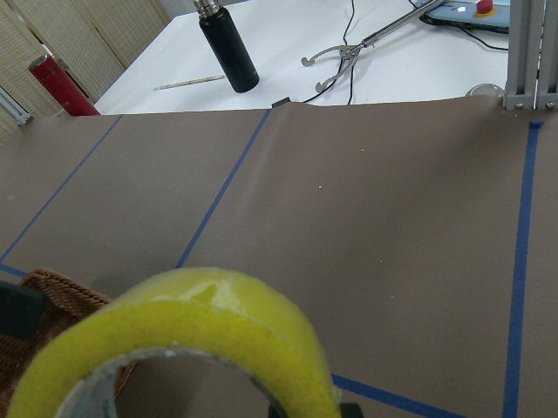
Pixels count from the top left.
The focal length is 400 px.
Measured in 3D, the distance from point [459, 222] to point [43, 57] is 108.7 cm.
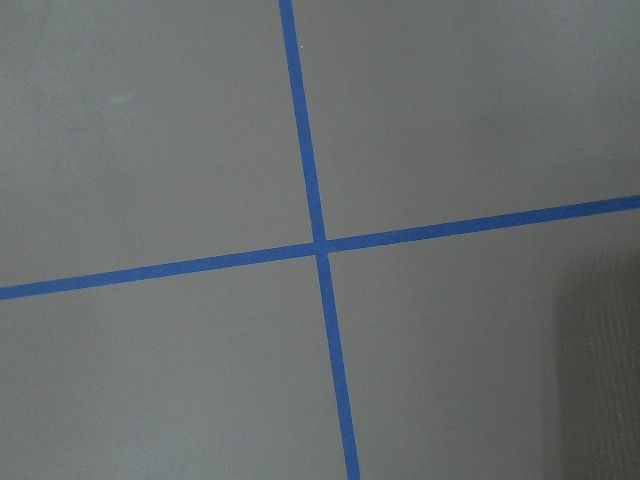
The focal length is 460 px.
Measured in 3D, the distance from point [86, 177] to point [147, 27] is 13.2 cm.
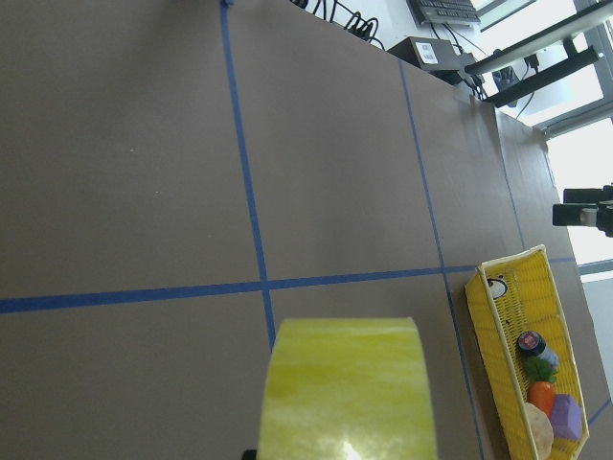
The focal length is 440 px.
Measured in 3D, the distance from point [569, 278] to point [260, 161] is 109.3 cm.
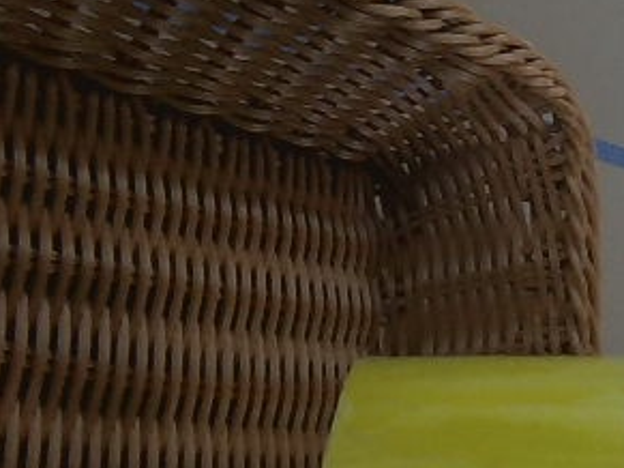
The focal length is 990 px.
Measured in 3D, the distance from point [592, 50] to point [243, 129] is 23.0 cm.
